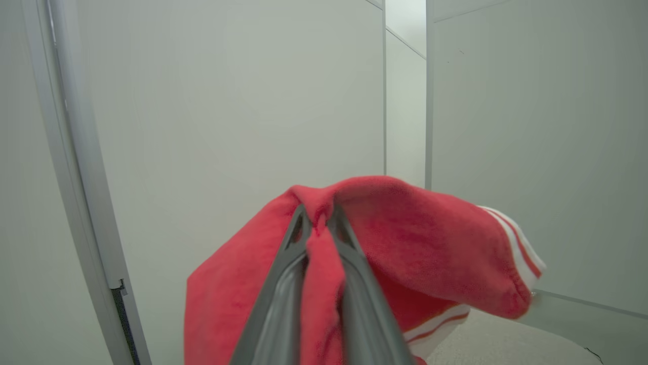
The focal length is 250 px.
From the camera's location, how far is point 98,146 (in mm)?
429

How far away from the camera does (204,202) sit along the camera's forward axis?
57.4cm

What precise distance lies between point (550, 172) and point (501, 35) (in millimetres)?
467

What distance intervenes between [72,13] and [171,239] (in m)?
0.439

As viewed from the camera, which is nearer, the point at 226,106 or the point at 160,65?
the point at 160,65

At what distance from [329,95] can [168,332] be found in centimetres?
81.6

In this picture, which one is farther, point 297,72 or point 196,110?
point 297,72

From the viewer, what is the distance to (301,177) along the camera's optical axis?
2.598 ft

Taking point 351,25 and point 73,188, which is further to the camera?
point 351,25

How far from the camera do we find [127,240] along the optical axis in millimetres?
467

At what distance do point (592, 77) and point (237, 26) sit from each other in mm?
958

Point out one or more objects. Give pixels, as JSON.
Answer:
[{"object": "red garment", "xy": [405, 248]}]

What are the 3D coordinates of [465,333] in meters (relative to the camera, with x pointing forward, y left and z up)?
(0.495, -0.289, -0.289)

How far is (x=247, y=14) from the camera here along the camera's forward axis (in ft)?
2.036

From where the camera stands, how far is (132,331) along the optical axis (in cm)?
48.3

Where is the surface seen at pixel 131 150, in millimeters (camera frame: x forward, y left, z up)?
(464, 371, 82)

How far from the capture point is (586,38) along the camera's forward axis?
0.618 metres

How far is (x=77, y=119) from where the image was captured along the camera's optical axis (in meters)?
0.407
